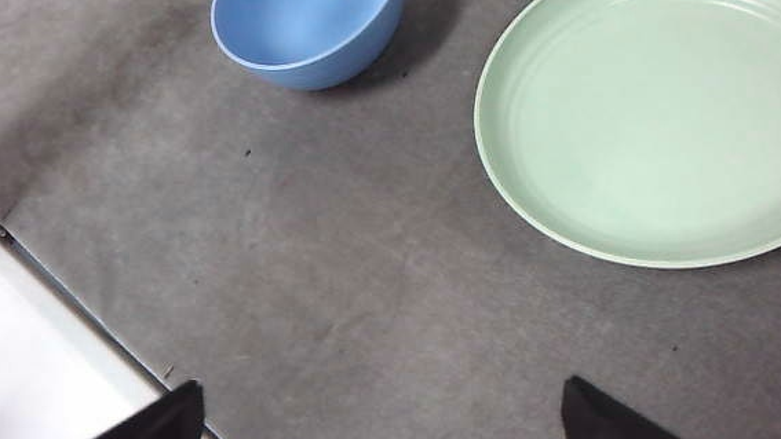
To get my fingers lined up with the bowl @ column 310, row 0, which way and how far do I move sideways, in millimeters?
Left: 54 mm.
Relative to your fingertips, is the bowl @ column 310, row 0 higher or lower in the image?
Higher.
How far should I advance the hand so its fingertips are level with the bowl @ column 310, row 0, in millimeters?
Approx. 399 mm.
